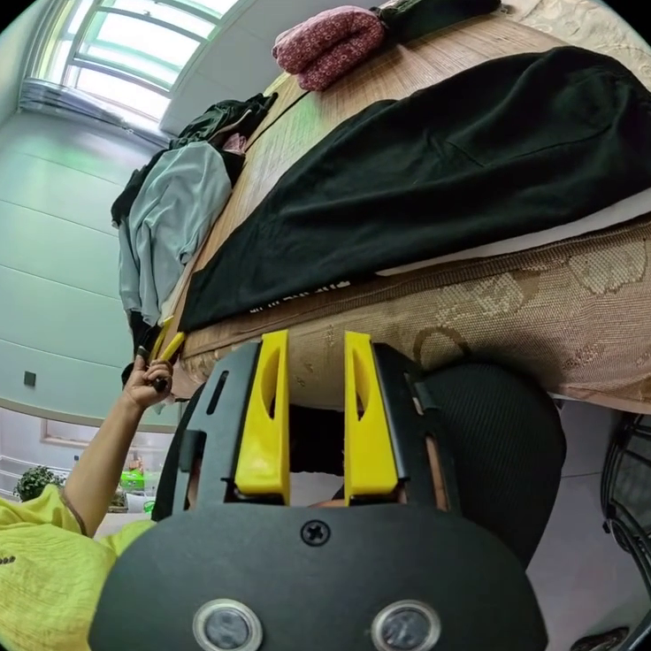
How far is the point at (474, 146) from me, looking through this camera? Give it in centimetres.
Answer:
22.4 cm
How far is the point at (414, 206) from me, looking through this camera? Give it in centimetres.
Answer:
25.7 cm
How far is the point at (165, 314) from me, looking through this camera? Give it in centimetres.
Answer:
100.6 cm
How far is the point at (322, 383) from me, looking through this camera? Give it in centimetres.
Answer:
36.2 cm
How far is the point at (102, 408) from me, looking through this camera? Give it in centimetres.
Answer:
184.0 cm
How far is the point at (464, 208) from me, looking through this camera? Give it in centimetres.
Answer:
21.8 cm
